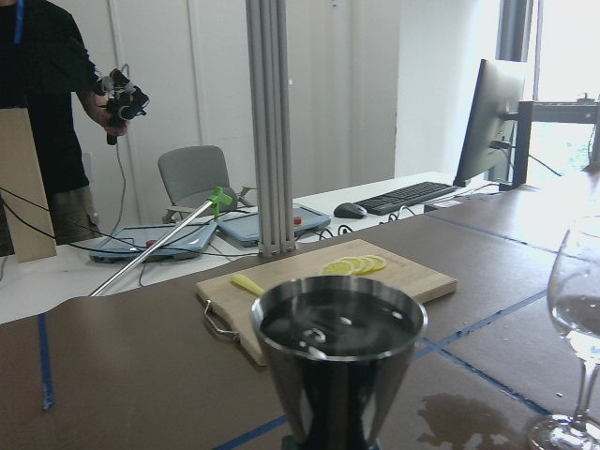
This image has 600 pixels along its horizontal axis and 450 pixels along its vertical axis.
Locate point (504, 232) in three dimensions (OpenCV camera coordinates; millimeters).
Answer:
(413, 11, 881)

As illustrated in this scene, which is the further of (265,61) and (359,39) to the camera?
(359,39)

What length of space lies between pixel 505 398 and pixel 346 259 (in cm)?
33.9

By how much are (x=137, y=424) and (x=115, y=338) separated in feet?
0.588

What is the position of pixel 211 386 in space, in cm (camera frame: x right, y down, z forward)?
(-9.7, 17.3, 47.5)

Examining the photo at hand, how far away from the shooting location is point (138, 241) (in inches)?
46.54

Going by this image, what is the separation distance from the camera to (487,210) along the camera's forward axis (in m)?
1.037

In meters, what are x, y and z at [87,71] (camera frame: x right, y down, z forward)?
(-0.562, -0.412, 1.149)

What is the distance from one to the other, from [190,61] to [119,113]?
1434 mm

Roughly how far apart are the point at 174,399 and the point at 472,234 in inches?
26.11

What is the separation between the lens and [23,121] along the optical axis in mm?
1085

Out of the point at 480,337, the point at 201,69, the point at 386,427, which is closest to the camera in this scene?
the point at 386,427

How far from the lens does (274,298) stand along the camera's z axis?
0.218 m

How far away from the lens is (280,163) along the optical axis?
76.8cm

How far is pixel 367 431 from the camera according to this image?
7.10 inches

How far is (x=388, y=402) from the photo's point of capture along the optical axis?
183mm

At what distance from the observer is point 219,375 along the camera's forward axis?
493mm

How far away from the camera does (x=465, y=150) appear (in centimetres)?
121.1

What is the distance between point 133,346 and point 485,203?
88.6cm

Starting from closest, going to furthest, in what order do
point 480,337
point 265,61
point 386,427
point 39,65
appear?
1. point 386,427
2. point 480,337
3. point 265,61
4. point 39,65

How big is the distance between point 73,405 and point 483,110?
3.842 feet

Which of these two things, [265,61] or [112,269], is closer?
[265,61]

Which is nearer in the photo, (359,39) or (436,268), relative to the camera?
(436,268)
